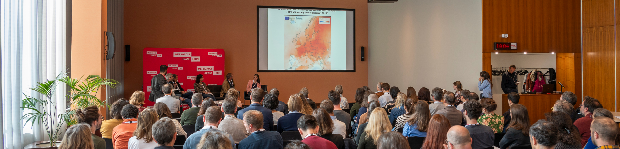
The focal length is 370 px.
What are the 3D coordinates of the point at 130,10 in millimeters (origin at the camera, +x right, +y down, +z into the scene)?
(-4768, -1707, 9898)

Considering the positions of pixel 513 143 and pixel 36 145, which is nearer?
pixel 513 143

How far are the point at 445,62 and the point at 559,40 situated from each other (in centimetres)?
228

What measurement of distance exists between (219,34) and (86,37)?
470cm

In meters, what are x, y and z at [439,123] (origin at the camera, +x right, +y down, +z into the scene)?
(0.97, 0.37, 2.80)

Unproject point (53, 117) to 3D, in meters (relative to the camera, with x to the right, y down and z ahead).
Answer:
(-3.30, 0.55, 4.79)

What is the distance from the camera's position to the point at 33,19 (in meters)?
4.14

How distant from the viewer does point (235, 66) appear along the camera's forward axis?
10.7 meters

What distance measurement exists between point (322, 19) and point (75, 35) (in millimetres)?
6575

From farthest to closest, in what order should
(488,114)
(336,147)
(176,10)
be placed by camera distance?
1. (176,10)
2. (488,114)
3. (336,147)

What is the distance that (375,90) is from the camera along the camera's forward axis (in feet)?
37.4

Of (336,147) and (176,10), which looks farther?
(176,10)

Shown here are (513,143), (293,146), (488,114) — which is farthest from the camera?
(488,114)

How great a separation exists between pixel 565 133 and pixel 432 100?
7.00m

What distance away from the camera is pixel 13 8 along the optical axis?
374cm

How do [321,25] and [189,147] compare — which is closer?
[189,147]

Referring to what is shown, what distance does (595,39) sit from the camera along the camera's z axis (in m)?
7.35

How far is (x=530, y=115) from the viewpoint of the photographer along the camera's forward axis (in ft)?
23.9

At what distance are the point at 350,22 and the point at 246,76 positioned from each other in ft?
11.6

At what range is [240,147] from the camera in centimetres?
289

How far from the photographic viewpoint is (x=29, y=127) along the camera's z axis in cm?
423

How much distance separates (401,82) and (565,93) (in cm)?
520

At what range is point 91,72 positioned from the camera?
5988mm
